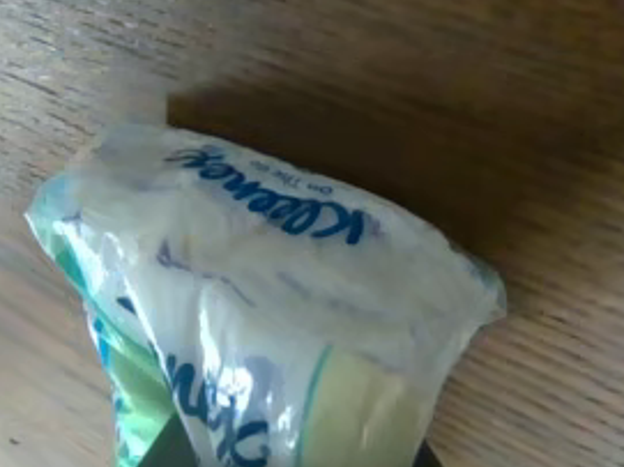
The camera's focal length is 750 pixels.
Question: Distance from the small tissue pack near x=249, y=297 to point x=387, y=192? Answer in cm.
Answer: 2.3 centimeters

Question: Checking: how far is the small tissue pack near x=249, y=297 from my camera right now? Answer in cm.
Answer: 7.4 centimeters

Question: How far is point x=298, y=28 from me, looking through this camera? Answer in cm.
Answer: 8.2 centimeters

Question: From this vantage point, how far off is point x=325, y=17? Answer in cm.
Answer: 7.9 centimeters

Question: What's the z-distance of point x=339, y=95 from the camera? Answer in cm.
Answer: 8.4 centimeters

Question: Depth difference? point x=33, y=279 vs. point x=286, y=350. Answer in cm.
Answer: 6.6 centimeters

